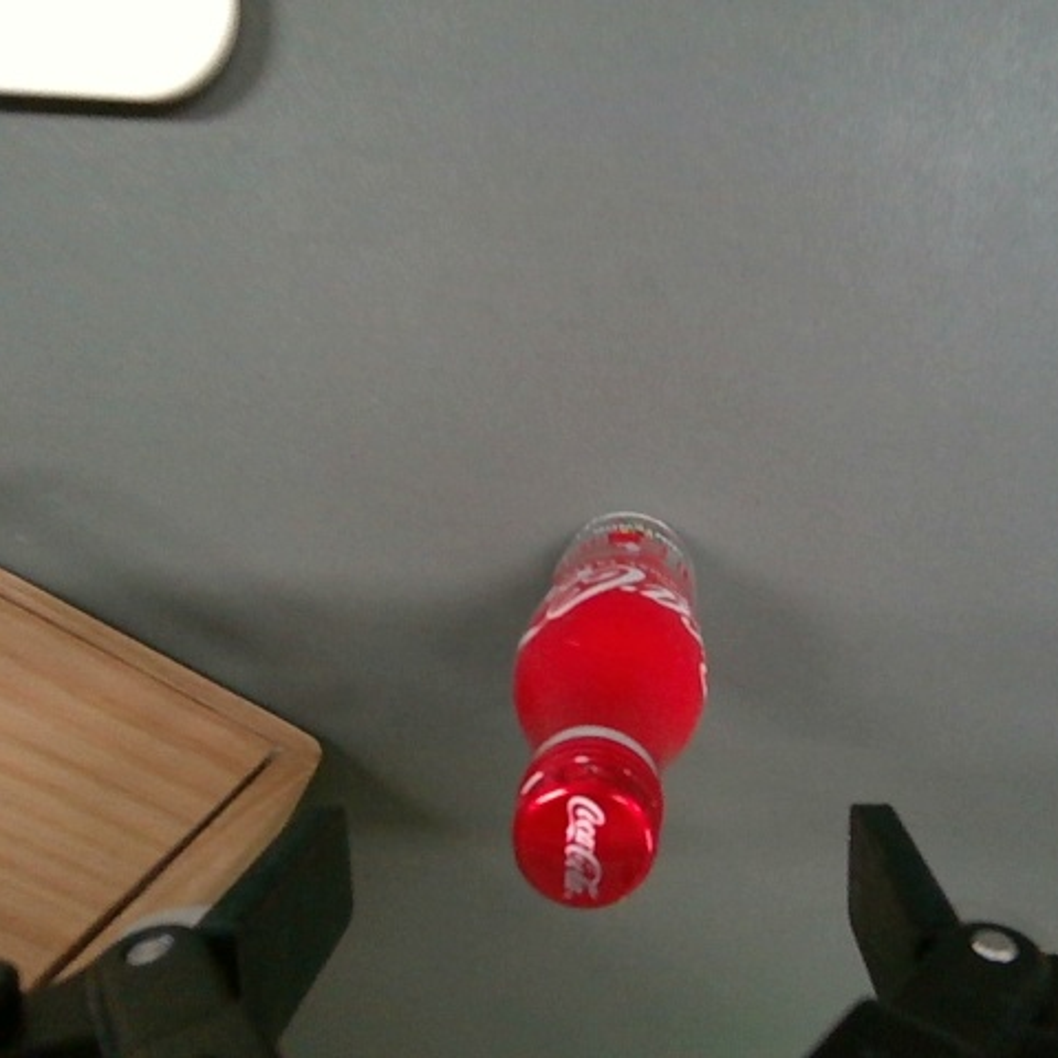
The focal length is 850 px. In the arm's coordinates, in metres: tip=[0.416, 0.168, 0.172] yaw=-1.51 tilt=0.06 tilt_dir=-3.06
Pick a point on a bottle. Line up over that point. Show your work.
Bottle: pixel (611, 660)
Where the gripper would land: (589, 821)
Gap right in the picture ~ 0.002 m
Gap up in the picture ~ 0.013 m
Picture right, in the arm's axes = (cos(yaw), sin(yaw)) = (cos(-1.51), sin(-1.51)) = (0.061, -0.998)
Picture up, in the arm's axes = (-sin(yaw), cos(yaw)) = (0.998, 0.061)
Move = gap right * picture right + gap up * picture up = 0.002 * (0.061, -0.998) + 0.013 * (0.998, 0.061) = (0.013, -0.001) m
Target = tip + move = (0.416, 0.168) + (0.013, -0.001) = (0.429, 0.167) m
Length of the move = sqrt(0.013**2 + (-0.001)**2) = 0.013 m
Lined up before the move (within 0.02 m)? 0.013 < 0.02, so yes
